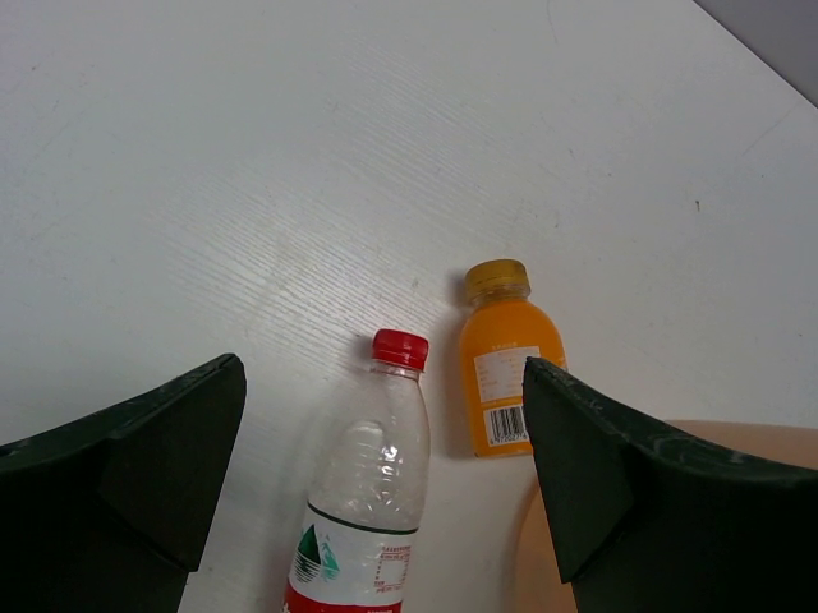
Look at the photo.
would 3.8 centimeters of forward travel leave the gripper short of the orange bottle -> Yep.
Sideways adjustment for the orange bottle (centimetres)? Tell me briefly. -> 7 centimeters to the right or so.
